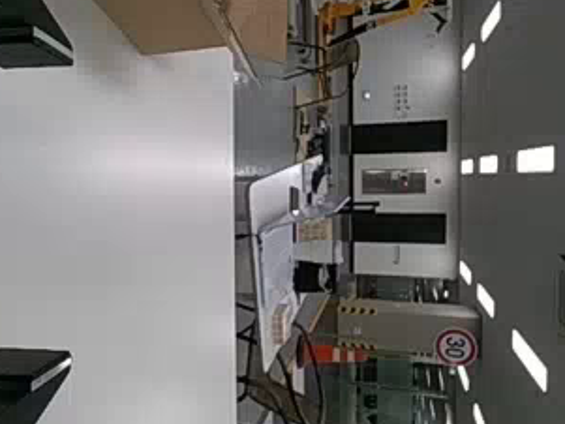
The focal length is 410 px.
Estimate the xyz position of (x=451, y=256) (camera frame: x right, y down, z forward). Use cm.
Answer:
(389.7, 102.1, 956.3)

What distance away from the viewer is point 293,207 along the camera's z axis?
159.5 cm

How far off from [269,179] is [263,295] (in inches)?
14.26

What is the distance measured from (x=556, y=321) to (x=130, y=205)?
188.36 inches

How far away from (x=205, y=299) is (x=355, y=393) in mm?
10266

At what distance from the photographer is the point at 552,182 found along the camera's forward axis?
430.0 cm

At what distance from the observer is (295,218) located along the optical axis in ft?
3.944

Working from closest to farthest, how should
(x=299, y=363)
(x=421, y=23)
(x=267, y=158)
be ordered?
(x=267, y=158), (x=299, y=363), (x=421, y=23)

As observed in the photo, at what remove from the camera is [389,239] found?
390.23 inches

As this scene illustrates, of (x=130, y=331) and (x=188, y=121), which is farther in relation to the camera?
(x=188, y=121)

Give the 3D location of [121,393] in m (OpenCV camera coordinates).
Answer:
(-0.169, 0.190, 0.418)

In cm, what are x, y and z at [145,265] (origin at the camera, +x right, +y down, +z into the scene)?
(-15.7, 6.1, 45.8)

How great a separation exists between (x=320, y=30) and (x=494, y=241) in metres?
4.151

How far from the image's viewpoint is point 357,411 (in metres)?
9.959

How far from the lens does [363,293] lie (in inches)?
400.21

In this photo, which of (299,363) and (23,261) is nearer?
(23,261)

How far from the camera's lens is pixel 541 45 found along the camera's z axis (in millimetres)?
4590

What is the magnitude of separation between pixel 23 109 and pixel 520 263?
5895mm

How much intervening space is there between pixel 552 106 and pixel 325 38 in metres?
3.075

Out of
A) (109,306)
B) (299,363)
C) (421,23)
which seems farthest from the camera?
(421,23)

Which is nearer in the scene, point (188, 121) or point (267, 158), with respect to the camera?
point (188, 121)

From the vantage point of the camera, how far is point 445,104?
9308 mm

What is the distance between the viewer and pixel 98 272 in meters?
0.383
